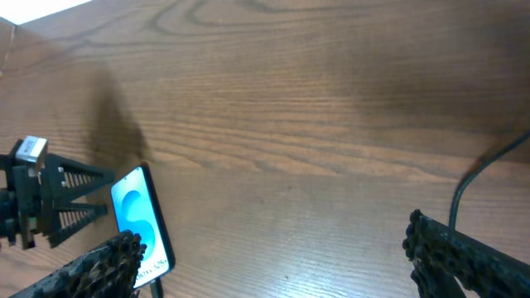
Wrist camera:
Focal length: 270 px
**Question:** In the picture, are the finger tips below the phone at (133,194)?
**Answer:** Yes.

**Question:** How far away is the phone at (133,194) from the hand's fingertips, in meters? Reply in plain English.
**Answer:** It's 0.351 m.

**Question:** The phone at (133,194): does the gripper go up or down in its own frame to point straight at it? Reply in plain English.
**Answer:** Go down.

